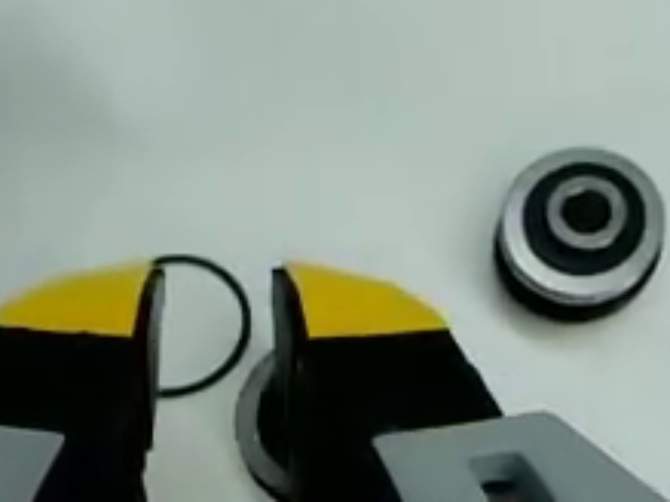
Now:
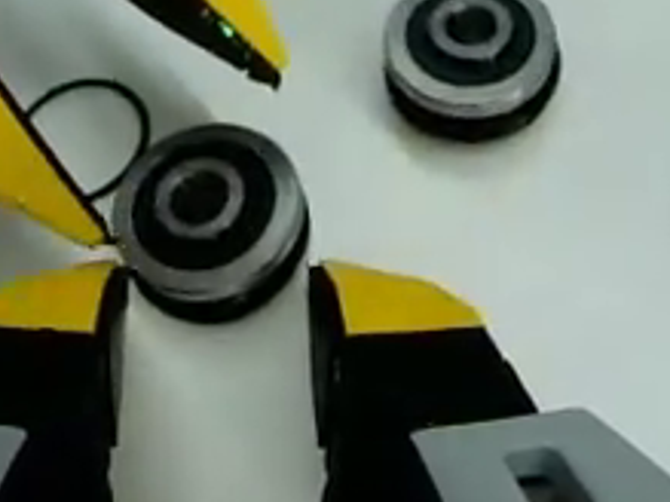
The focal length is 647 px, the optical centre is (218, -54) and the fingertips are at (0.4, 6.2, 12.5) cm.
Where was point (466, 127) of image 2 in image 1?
[577, 311]
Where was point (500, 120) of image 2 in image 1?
[609, 303]
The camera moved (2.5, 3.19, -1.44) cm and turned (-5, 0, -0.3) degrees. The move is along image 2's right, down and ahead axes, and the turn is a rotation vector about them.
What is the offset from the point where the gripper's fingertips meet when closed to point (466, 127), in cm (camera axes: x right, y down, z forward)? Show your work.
In image 1: (577, 311)
Lens distortion: too large to triangulate
Depth by eye ~ 13.5 cm
Right of the camera ~ 5.6 cm
Down from the camera ~ 4.1 cm
Offset = (right, down, depth) - fingertips = (5.6, 4.1, 13.5) - (0.4, 6.2, 12.5) = (5.2, -2.1, 1.0) cm
Is that point where the fingertips would close? no
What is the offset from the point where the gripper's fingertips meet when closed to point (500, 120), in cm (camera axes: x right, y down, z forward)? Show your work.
In image 1: (609, 303)
Lens distortion: too large to triangulate
Depth by eye ~ 13.2 cm
Right of the camera ~ 6.3 cm
Down from the camera ~ 3.9 cm
Offset = (right, down, depth) - fingertips = (6.3, 3.9, 13.2) - (0.4, 6.2, 12.5) = (5.9, -2.3, 0.7) cm
Is that point where the fingertips would close? no
